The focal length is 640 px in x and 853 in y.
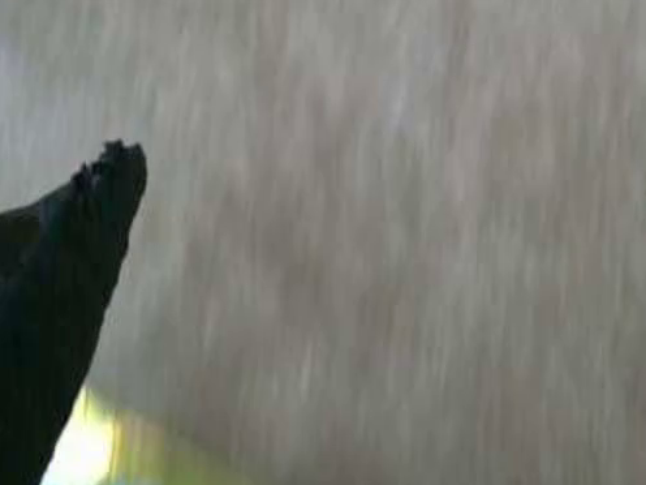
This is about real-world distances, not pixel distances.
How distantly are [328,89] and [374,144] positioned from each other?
2.7 cm

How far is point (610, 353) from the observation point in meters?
0.204

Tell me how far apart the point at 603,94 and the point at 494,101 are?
0.135 ft

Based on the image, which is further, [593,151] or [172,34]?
[172,34]

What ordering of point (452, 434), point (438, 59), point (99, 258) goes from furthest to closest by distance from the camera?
point (438, 59), point (452, 434), point (99, 258)

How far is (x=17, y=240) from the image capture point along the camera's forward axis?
9.2cm

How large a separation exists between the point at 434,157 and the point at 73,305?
0.536 feet

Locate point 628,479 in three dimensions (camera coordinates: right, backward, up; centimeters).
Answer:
(9.3, -19.2, -5.4)

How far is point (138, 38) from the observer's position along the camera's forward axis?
0.918ft

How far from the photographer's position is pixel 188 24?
0.278m

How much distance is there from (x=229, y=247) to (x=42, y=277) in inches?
5.89

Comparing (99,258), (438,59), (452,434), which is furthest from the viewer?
(438,59)

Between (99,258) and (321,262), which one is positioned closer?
(99,258)

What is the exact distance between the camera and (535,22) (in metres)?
0.249

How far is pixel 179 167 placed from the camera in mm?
255

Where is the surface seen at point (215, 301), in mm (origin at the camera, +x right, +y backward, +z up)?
(-39, -234, -16)

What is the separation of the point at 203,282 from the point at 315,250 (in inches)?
1.66

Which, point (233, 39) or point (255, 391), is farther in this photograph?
point (233, 39)

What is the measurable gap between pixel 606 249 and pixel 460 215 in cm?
5.1

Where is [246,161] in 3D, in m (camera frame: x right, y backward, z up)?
(-0.030, -0.250, 0.024)

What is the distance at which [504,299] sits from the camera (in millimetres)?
216

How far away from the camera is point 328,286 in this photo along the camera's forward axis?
229 millimetres

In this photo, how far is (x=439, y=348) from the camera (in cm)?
21.5
